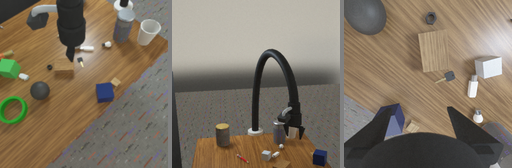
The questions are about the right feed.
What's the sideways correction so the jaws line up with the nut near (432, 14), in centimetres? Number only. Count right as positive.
2.6

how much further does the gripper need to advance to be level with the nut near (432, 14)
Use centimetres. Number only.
14.0

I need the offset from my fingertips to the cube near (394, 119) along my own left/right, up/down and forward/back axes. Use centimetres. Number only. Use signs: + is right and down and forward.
[-5.4, 9.2, 8.7]

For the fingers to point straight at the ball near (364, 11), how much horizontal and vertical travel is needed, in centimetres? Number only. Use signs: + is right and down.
[-7.9, -10.7]

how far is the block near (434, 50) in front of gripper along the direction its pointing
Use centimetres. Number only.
11.7

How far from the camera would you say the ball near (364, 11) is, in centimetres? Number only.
15.4

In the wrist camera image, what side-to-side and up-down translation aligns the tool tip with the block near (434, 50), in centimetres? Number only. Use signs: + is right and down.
[3.0, -5.1]

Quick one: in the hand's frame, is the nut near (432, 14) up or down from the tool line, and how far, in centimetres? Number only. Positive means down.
-11.3

